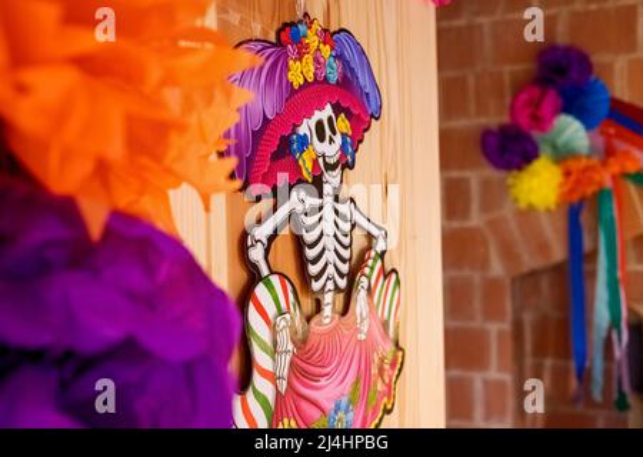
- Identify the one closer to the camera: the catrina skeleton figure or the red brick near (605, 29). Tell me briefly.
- It's the catrina skeleton figure.
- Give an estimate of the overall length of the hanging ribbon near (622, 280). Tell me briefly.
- It measures roughly 0.68 meters.
